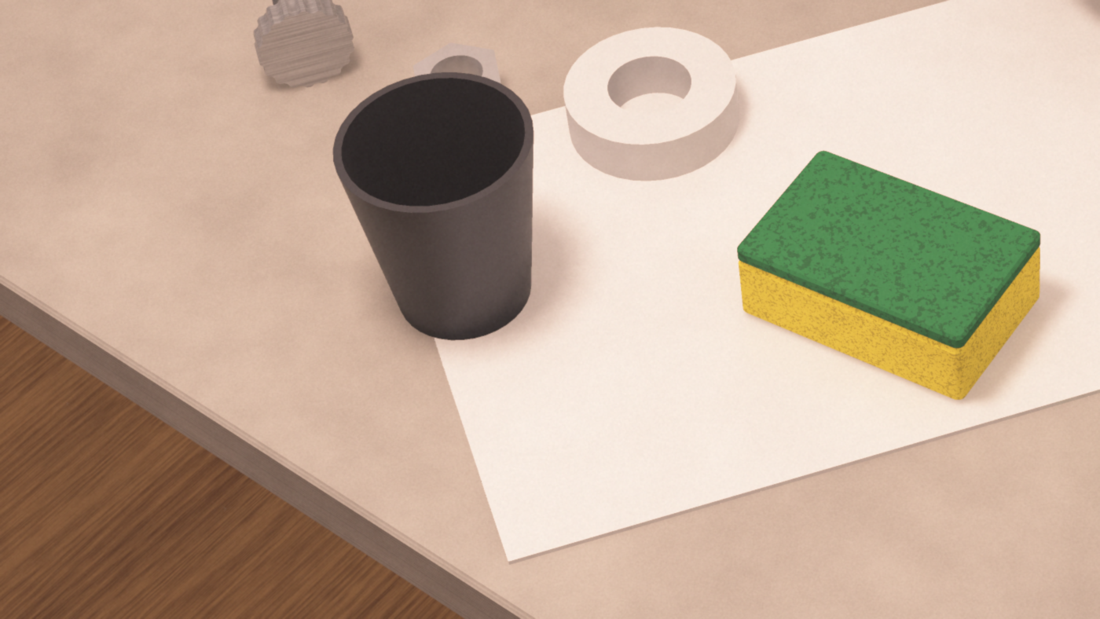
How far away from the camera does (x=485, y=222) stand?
90.5 centimetres

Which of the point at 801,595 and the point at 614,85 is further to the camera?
the point at 614,85

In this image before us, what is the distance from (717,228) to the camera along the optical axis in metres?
0.977

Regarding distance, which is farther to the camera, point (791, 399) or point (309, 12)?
point (309, 12)

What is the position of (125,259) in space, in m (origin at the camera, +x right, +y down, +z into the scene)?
(-0.160, -0.019, 1.007)

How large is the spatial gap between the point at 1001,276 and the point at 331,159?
275mm

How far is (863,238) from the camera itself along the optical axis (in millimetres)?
919

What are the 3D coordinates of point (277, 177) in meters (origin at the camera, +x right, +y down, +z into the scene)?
(-0.105, -0.051, 1.028)

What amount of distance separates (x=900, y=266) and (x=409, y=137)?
18.1 cm

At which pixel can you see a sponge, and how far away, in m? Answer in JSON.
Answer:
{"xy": [890, 273], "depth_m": 0.906}

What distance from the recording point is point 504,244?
922 millimetres

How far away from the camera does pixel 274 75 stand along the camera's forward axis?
3.454 ft

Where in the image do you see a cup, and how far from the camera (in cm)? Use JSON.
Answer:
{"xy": [438, 162], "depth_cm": 96.1}

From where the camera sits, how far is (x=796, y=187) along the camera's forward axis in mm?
940

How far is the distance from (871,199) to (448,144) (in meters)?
0.152

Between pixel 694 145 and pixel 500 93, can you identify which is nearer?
pixel 500 93

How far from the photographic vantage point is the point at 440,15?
3.549ft

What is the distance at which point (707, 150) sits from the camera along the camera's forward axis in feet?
3.269

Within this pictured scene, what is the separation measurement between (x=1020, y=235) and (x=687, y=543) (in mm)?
157
